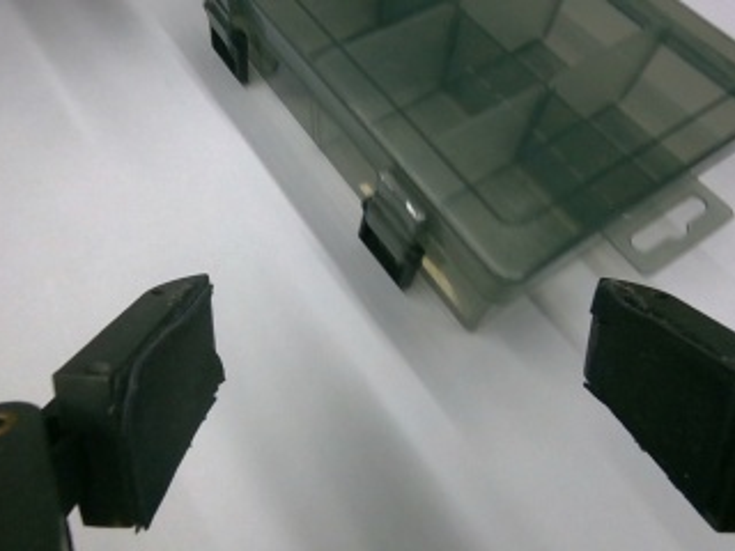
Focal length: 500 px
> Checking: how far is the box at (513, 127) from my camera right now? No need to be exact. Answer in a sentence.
The camera is 175 mm from the box at (513, 127).
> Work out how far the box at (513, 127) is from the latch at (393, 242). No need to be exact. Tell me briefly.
Estimated: 62 mm.
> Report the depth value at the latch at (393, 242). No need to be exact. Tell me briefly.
158 mm.
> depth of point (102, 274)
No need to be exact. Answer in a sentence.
The depth is 174 mm.
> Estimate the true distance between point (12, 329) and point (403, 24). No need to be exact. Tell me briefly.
169 mm or so.
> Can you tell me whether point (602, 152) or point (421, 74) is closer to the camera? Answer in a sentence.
It looks like point (602, 152) is nearer.
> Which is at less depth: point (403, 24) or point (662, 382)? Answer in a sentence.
It looks like point (662, 382) is nearer.
